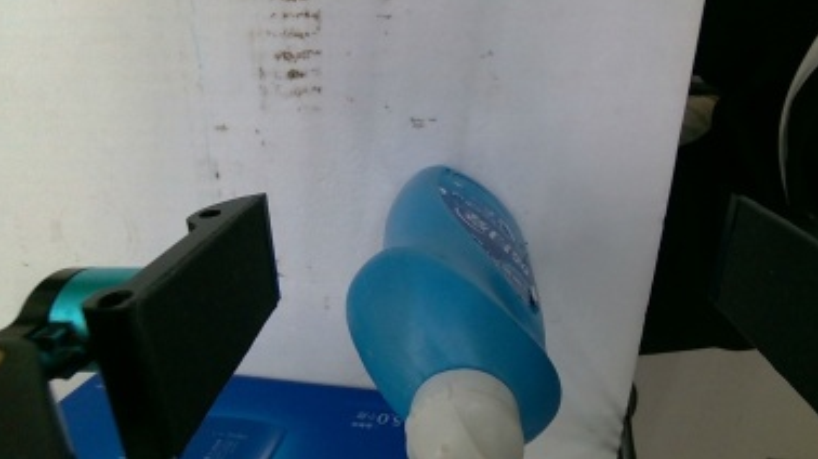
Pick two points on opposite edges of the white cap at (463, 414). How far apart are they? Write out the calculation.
Physical span ≈ 3.1 cm
Endpoints: (410, 414), (518, 414)
Span in the image = 518 - 410 = 108 px
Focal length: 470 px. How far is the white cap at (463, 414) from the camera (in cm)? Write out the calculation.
Depth = focal length * physical span / span in the image = 470 * 3.1 / 108 = 13.5 cm
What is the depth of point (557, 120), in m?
0.295
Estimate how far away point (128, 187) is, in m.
0.319
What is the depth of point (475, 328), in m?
0.148
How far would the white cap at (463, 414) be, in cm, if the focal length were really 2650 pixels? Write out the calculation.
Depth = focal length * physical span / span in the image = 2650 * 3.1 / 108 = 76.1 cm
